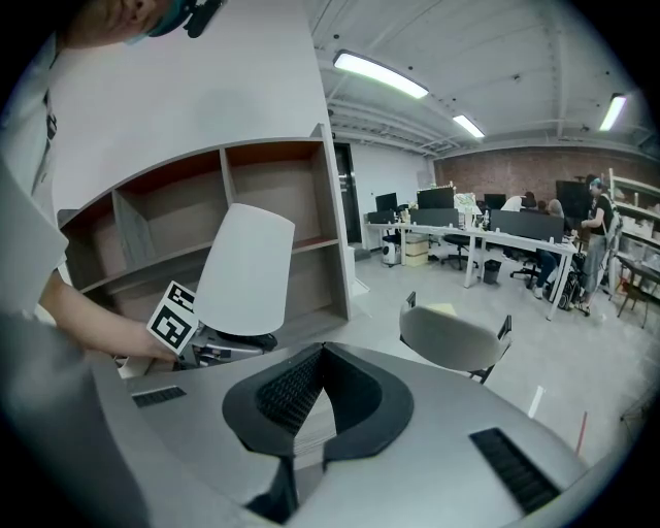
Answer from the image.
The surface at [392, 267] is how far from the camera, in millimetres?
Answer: About 2814 millimetres.
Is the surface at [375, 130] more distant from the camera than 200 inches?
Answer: No
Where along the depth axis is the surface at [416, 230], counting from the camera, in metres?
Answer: 2.39 metres, roughly.
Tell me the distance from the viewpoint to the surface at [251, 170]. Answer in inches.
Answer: Depth: 17 inches.
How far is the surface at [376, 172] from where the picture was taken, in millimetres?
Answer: About 3469 millimetres.
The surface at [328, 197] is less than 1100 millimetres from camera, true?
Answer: Yes
